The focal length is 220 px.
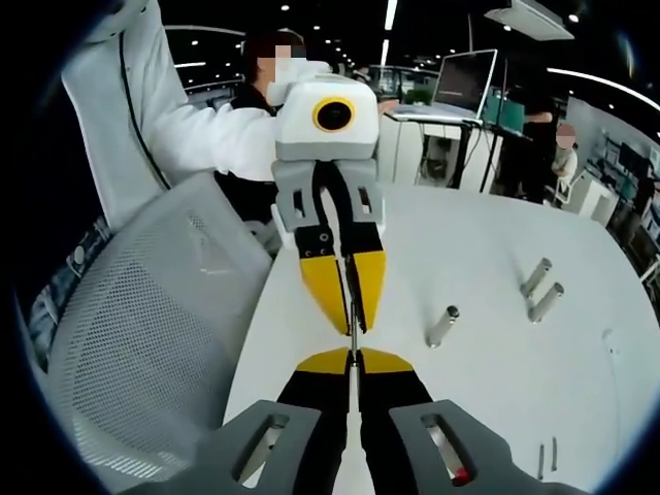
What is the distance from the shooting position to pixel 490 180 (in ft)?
5.651

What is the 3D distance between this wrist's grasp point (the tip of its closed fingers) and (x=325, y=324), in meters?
0.113

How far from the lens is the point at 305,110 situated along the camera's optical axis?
0.117 m

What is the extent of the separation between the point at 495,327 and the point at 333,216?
0.319 metres

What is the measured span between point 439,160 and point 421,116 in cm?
223.8

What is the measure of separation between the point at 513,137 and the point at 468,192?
1512 mm

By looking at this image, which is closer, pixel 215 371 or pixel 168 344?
pixel 168 344

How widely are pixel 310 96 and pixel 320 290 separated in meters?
0.118

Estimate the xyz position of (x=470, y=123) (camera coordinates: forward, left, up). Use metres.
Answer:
(0.428, -0.334, 0.338)

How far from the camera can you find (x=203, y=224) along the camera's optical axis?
0.227m

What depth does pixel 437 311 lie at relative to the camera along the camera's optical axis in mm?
238

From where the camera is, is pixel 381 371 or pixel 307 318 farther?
pixel 307 318

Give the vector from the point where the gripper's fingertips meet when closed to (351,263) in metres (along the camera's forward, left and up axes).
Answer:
(0.007, -0.001, 0.055)

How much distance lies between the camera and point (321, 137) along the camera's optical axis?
136 mm

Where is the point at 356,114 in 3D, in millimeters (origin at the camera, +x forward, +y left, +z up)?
(123, -8, 90)

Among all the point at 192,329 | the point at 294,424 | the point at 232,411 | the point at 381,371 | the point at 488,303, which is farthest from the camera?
the point at 488,303

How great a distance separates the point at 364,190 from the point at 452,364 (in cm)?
19.3

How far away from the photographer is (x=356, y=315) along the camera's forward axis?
0.409 ft

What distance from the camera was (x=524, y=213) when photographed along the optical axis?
0.409 metres

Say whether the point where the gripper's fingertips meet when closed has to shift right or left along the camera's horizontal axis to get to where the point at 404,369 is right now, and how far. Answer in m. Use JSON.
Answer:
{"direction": "right", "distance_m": 0.022}

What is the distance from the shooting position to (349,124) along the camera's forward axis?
0.128m

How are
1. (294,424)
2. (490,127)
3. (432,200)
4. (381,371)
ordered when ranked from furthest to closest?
(490,127), (432,200), (381,371), (294,424)

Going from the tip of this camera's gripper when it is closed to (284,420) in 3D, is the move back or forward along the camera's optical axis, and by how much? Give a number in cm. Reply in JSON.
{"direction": "back", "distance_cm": 7.3}

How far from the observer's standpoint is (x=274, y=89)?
126mm

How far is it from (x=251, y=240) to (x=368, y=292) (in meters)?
0.221

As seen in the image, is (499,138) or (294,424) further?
(499,138)

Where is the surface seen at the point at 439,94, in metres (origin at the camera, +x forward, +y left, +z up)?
(0.611, -0.366, 0.600)
